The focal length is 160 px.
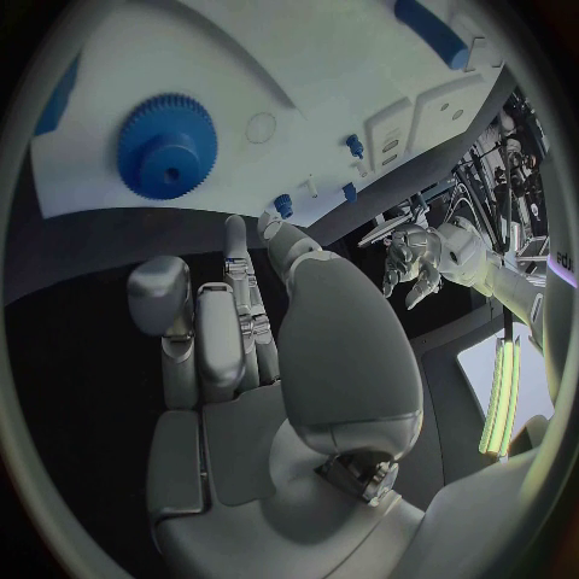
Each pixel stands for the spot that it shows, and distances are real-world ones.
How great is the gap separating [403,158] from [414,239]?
0.372 ft

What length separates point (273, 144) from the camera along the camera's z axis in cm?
11.3

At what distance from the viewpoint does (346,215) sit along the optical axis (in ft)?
1.342

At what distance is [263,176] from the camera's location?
146 millimetres

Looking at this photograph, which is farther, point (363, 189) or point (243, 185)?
point (363, 189)

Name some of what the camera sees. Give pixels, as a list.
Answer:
- gear [168, 146]

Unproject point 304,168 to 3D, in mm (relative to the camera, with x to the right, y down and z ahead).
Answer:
(22, -107, 159)

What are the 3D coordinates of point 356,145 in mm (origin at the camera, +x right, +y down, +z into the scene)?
(73, -118, 132)

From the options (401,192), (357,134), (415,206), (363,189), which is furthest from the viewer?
(415,206)

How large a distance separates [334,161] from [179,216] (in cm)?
18.0

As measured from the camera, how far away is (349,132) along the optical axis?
0.124 meters

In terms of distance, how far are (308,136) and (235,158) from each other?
0.212 feet

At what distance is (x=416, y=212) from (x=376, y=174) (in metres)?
1.342

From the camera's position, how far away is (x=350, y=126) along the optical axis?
117 mm

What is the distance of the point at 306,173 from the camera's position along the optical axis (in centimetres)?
16.9

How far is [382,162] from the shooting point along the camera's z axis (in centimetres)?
18.1

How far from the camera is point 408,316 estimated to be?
2290 millimetres

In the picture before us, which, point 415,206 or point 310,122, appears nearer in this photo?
point 310,122
